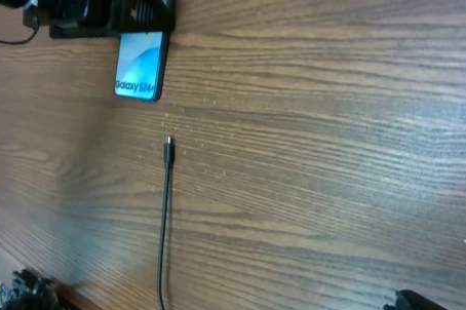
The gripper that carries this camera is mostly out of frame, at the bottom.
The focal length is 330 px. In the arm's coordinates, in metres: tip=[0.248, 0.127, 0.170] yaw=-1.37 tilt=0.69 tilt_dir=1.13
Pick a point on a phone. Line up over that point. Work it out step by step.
Phone: pixel (145, 46)
Spot straight below the gripper: (367, 222)
Gap right in the picture ≈ -0.234 m
Gap up in the picture ≈ 0.174 m
Picture right, in the arm's axes = (cos(yaw), sin(yaw)) = (cos(-1.37), sin(-1.37)) = (0.199, -0.980)
Picture up, in the arm's axes = (-sin(yaw), cos(yaw)) = (0.980, 0.199)
Move = gap right · picture right + gap up · picture up = -0.234 · (0.199, -0.980) + 0.174 · (0.980, 0.199) = (0.124, 0.264) m
Target = tip + move = (0.248, 0.127) + (0.124, 0.264) = (0.372, 0.391) m
Distance to move = √(0.124² + 0.264²) = 0.292 m
Lined up to begin with (within 0.02 m)? 0.292 ≥ 0.02, so no
